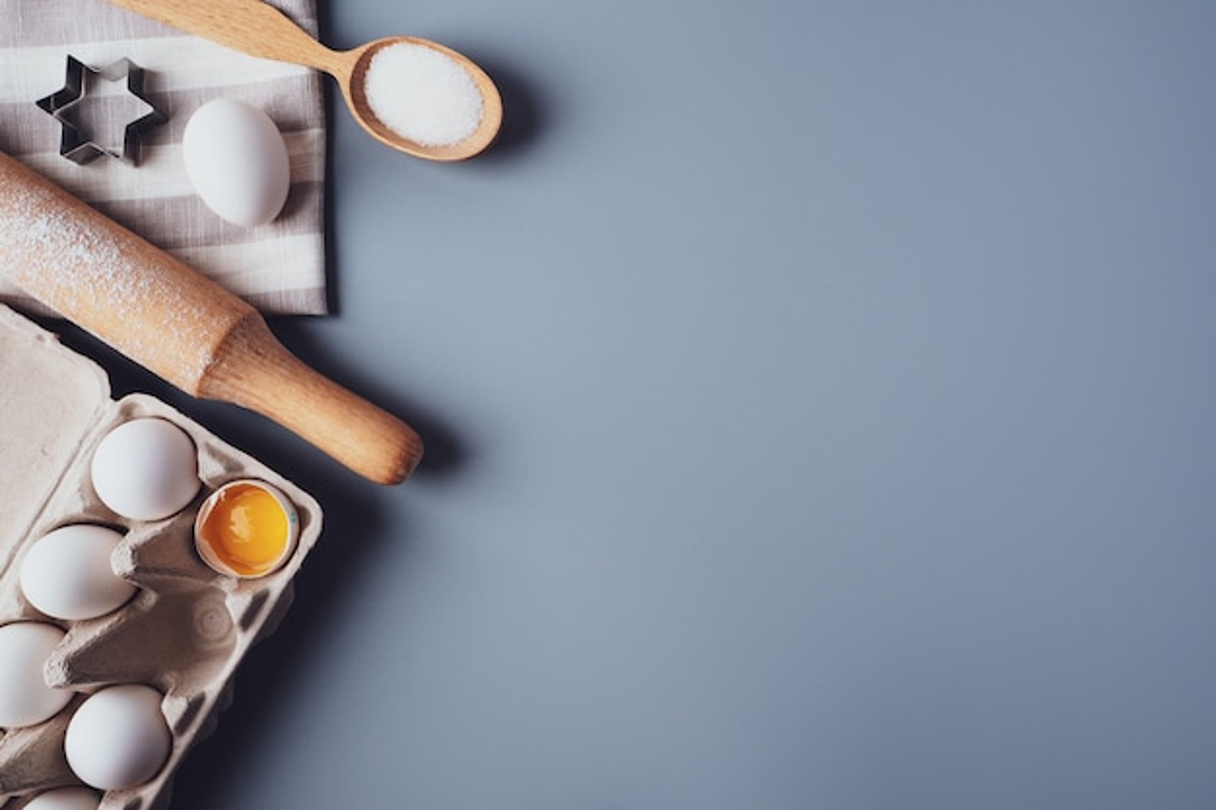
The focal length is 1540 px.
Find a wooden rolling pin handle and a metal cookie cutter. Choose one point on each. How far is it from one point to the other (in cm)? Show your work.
Wooden rolling pin handle: at (309, 405), depth ≈ 64.0 cm
Metal cookie cutter: at (80, 92), depth ≈ 66.5 cm
Gap across the image ≈ 17.1 cm
Depth gap = 66.5 − 64.0 = 2.5 cm
Straight-line distance = √(gap across the image² + depth gap²) = √(17.1² + 2.5²) = 17.3 cm
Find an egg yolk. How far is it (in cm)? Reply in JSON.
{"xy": [247, 529], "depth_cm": 64.6}
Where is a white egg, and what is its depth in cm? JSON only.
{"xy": [237, 162], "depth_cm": 63.5}
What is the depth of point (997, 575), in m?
0.691
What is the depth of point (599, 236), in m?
0.688
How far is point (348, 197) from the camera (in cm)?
68.3
